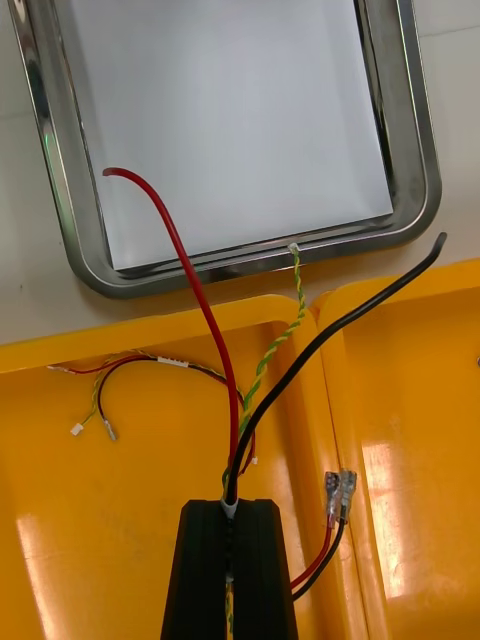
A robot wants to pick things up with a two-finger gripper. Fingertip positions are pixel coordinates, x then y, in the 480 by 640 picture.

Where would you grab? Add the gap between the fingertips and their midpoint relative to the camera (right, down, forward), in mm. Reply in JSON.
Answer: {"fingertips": [[158, 285], [222, 254]], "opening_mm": 37, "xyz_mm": [-21, -26, 204]}

